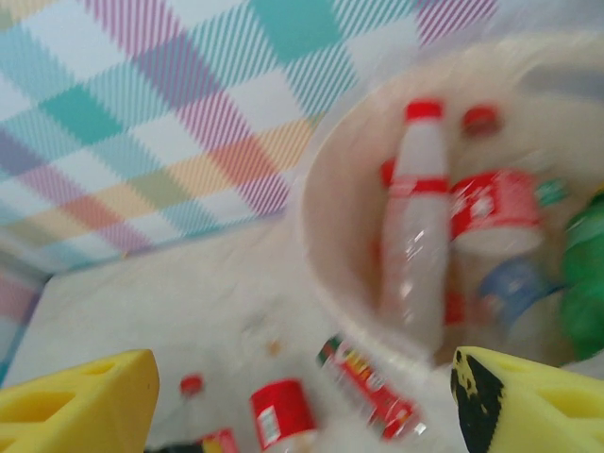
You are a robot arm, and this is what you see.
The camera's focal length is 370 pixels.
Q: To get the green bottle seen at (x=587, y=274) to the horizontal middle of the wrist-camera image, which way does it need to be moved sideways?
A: Left
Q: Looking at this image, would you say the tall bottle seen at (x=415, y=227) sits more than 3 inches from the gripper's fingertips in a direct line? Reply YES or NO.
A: YES
